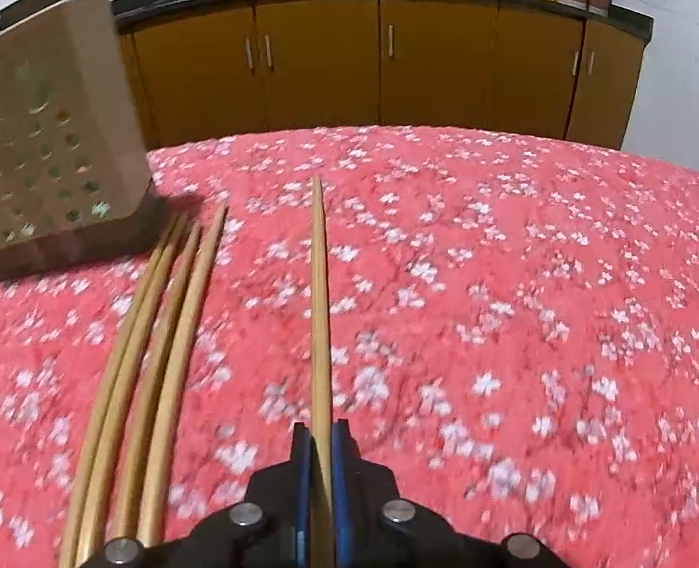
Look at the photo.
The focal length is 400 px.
Next: depth of the surface at (234, 105) minus depth of the surface at (209, 32). Use inches. A rough figure will do. -> 7 in.
If I'm looking through this camera, how far away is the surface at (177, 139) in inches? A rough figure will do. -> 48 in.
Please tell me the depth of the surface at (194, 86) as seen from the camera. Use inches. A rough figure will do. -> 44 in.
What's the distance from my viewpoint to the surface at (611, 181) in inches? A rough figure will do. -> 11 in.
What's the camera depth reading for the surface at (198, 113) in inches? A rough figure will do. -> 47 in.
